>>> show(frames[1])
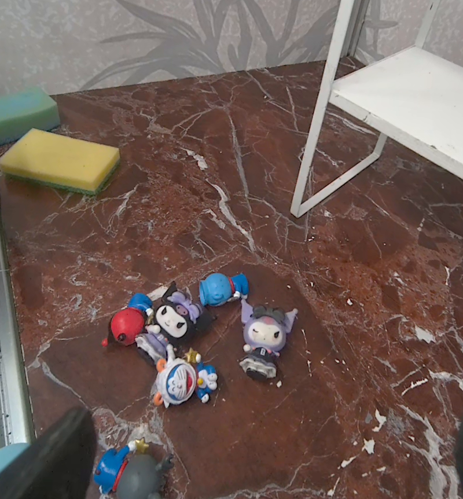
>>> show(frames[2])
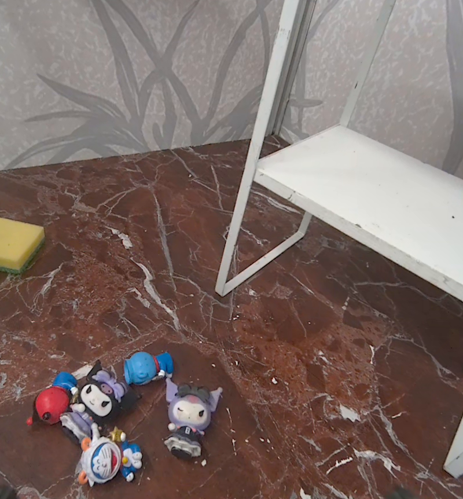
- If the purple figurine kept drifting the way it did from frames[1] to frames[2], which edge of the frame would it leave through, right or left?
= left
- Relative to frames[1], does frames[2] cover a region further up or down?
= up
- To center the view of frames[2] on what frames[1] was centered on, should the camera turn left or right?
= left
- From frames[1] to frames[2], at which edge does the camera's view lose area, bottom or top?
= bottom
